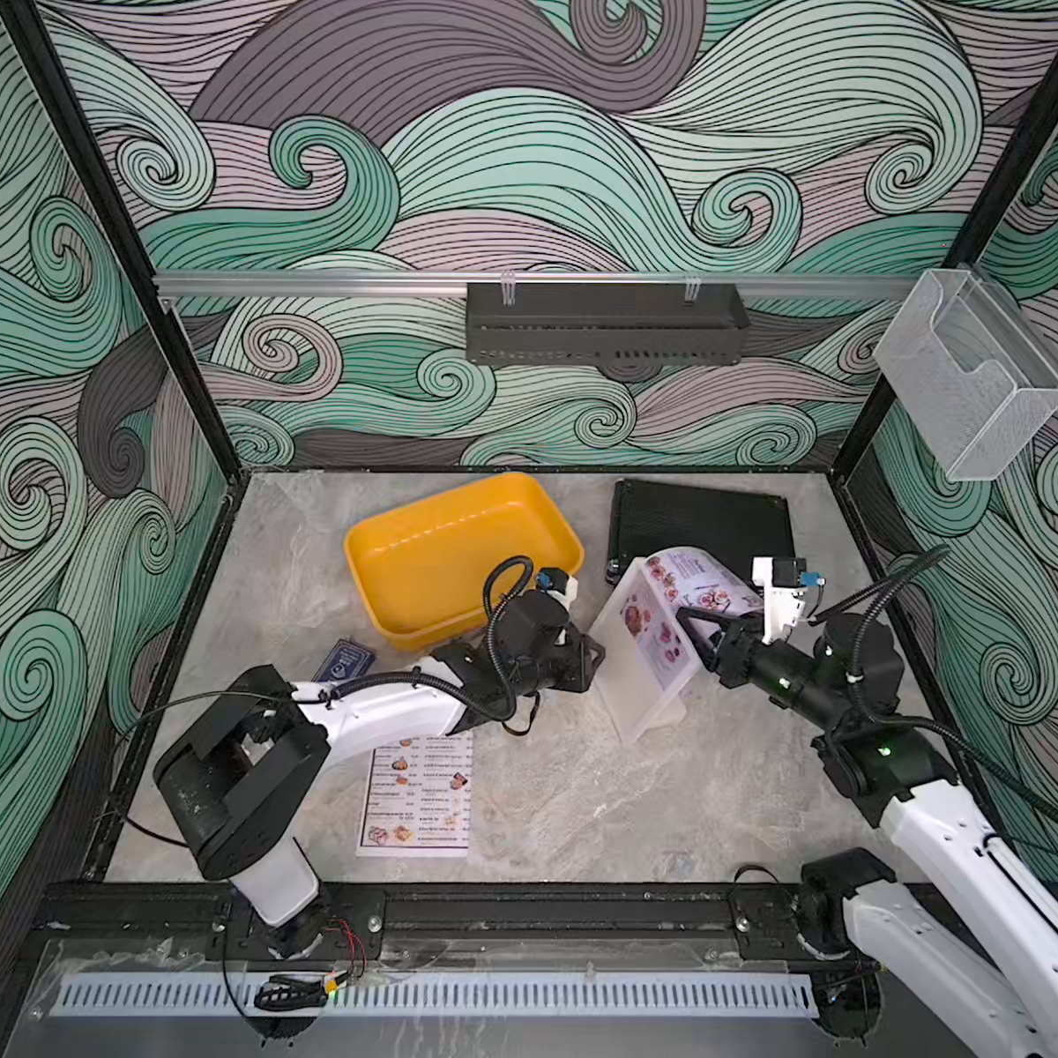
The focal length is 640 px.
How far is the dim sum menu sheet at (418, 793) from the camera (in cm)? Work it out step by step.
Physical size ≈ 14.4 cm
Edges: (364, 793), (473, 793)
Apparent size = 473 - 364 = 109 px
Distance = focal length * physical size / apparent size = 640 * 14.4 / 109 = 84.6 cm
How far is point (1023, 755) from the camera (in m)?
0.847
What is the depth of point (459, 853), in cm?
80.2
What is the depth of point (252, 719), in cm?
50.5
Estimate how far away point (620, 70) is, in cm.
77.9
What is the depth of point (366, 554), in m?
1.086
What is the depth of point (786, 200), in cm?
89.4
